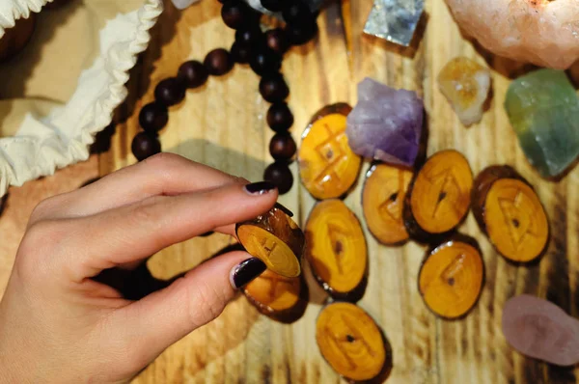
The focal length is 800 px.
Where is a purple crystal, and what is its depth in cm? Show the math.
Position in the image: (385, 123)
Edge pixels: (366, 78), (403, 164)
Span in the image = √((403 − 366)² + (164 − 78)²) = 94 px
Real span ≈ 3.0 cm
Distance = focal length × real span / span in the image = 800 × 3.0 / 94 = 25.5 cm
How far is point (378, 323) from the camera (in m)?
0.262
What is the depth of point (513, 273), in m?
0.267
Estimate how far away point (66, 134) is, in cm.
25.2
